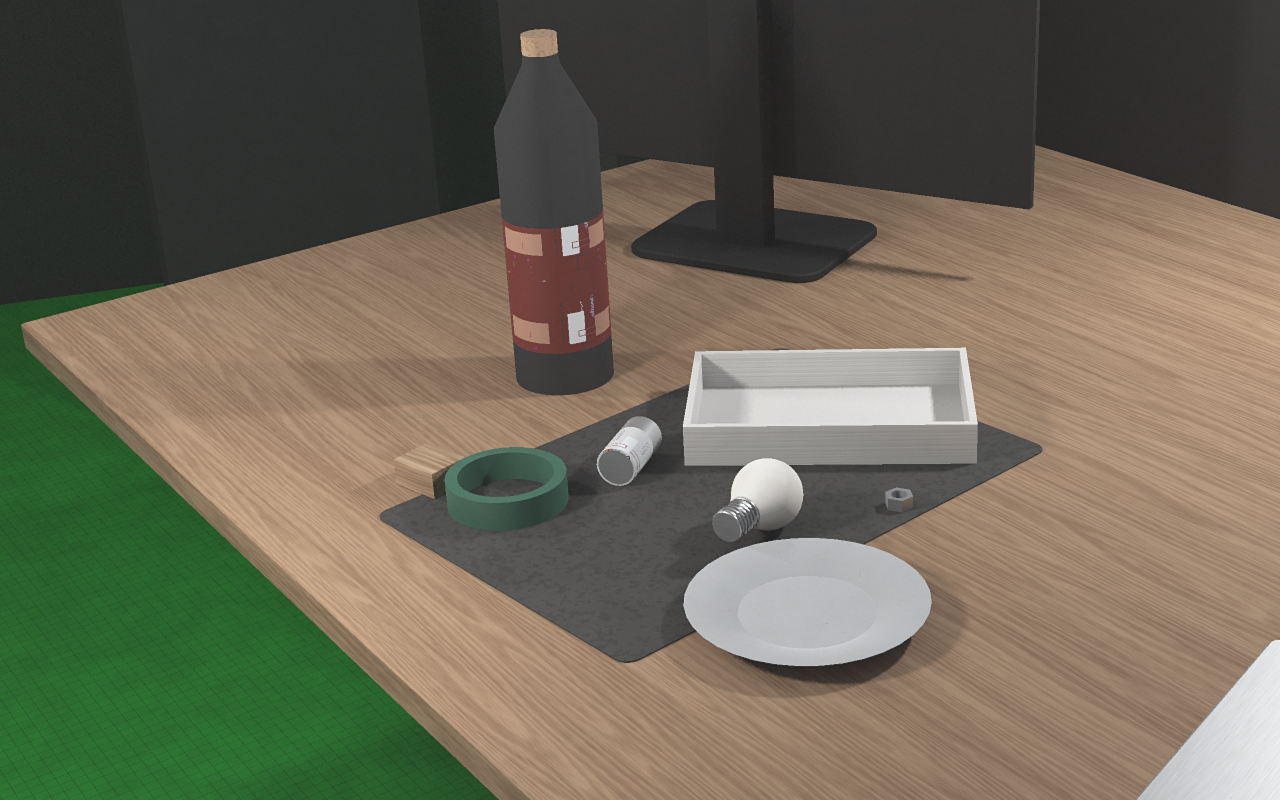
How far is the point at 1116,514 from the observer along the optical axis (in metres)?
1.429

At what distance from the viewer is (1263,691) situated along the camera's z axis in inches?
46.84

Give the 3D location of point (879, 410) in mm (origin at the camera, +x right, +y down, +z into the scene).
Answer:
(201, 9, 1605)

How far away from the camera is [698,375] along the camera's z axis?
5.313ft

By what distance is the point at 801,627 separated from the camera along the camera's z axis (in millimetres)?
1300

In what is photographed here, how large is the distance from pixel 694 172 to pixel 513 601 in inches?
37.93

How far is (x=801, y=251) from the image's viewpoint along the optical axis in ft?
6.363

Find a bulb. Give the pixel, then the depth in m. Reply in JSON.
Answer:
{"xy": [760, 500], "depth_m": 1.398}

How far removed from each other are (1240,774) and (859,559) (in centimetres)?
33.2

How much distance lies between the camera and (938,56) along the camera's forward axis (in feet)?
5.904

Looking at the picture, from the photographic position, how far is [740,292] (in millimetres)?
1874

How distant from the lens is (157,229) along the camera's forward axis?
3.056 m

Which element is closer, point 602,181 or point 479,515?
point 479,515

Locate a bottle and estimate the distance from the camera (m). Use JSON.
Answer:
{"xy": [553, 227], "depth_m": 1.612}

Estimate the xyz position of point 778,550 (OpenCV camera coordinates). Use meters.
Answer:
(0.100, 0.109, 1.380)

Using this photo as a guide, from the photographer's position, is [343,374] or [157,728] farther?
[157,728]

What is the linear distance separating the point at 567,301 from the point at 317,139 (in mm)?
1616

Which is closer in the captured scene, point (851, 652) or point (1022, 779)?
point (1022, 779)

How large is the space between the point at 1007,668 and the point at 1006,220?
2.829ft
